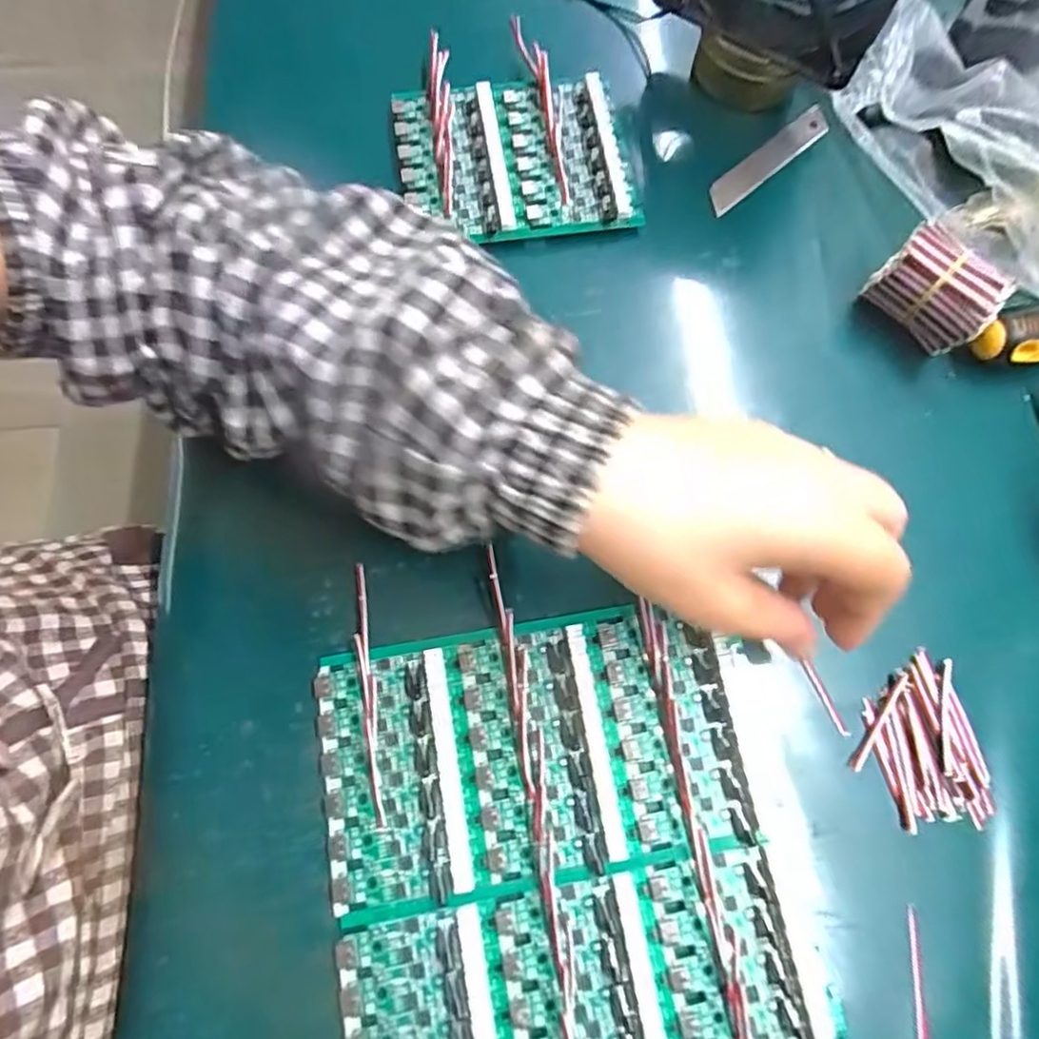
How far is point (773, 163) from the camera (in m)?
0.375
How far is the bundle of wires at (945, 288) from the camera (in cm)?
31.9
